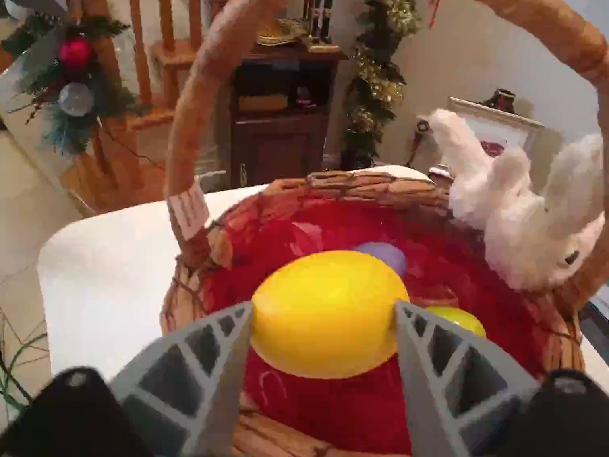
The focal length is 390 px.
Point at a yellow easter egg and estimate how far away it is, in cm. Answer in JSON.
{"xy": [323, 311], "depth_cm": 11.5}
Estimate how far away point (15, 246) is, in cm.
125.3
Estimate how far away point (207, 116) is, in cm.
15.2
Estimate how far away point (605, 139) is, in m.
0.138
